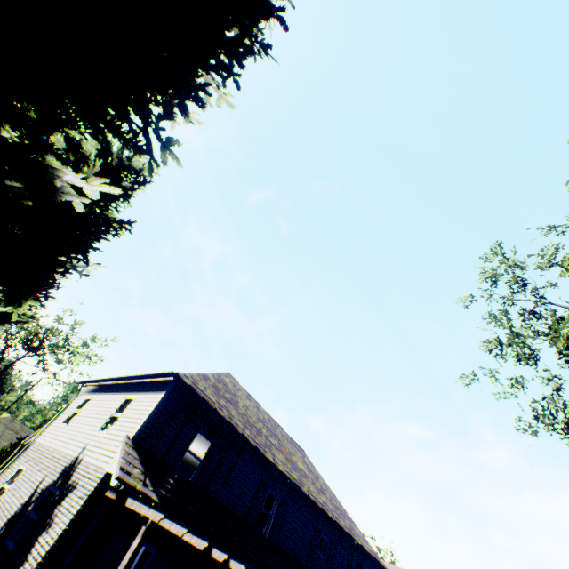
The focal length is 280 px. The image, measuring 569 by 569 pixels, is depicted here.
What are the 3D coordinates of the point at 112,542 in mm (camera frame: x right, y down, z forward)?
(-5126, 7695, 8477)

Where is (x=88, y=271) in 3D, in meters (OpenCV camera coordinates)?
(-5.10, -0.34, 7.40)

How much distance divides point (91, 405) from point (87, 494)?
6.79 meters

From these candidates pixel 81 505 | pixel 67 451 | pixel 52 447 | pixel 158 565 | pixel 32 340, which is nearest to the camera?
pixel 81 505

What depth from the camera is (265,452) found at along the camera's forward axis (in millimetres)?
13539

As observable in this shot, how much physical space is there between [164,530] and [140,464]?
9.15ft

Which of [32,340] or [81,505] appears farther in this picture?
[32,340]

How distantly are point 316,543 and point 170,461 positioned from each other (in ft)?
33.3

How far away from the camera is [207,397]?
11984 mm

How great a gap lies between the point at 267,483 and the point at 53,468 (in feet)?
28.6

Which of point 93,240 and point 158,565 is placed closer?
point 93,240

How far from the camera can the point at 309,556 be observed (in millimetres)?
14234

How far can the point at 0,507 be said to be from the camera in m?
10.9

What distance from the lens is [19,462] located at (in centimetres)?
1349

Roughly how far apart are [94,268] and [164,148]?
6215 mm

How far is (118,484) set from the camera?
25.5ft

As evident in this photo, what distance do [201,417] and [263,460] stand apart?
4.07m

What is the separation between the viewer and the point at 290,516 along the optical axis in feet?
45.7

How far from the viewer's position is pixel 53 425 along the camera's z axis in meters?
14.9

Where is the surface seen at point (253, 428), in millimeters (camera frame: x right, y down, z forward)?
(-1592, 7498, 14766)

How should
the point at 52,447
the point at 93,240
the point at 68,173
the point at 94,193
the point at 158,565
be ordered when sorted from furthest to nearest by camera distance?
the point at 52,447, the point at 158,565, the point at 93,240, the point at 94,193, the point at 68,173

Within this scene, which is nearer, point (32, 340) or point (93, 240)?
point (93, 240)

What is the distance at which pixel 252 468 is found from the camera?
12.9 meters
